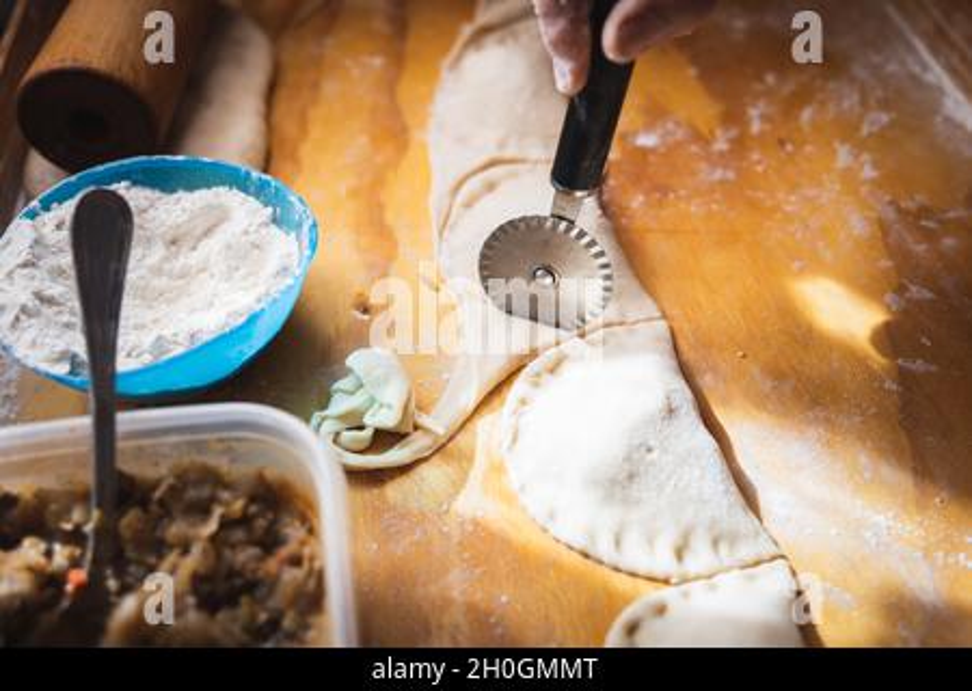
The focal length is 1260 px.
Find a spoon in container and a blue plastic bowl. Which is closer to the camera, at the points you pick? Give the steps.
Spoon in container: pixel (102, 346), depth ≈ 41.8 cm
Blue plastic bowl: pixel (223, 344), depth ≈ 46.9 cm
Depths: 41.8 < 46.9
Answer: spoon in container
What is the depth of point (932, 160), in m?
0.627
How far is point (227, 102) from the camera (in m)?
0.601
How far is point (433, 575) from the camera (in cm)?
46.3
